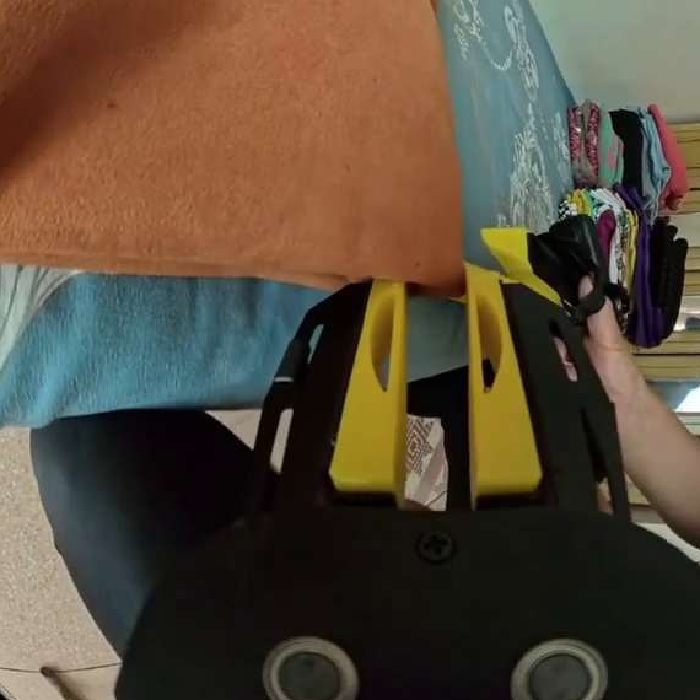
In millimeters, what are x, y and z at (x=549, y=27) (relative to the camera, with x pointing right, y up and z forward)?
(778, 1364, 859)

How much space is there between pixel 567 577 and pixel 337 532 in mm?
39

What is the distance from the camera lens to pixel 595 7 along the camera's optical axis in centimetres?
66.2

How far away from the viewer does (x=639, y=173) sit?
1018mm

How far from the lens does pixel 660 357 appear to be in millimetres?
1452

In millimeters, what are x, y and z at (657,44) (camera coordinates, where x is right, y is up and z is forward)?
(1314, 1346, 689)

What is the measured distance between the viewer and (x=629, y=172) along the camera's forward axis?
104.5cm

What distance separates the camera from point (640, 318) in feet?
2.57

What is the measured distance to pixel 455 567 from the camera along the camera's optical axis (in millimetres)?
49

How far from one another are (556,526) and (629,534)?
14mm

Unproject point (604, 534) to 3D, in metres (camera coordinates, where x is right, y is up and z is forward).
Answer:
(0.041, -0.035, 0.045)

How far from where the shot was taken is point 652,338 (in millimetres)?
791

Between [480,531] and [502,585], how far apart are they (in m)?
0.01

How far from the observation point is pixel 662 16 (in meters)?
0.53

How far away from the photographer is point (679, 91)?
2.930ft

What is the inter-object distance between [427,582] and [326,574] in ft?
0.05
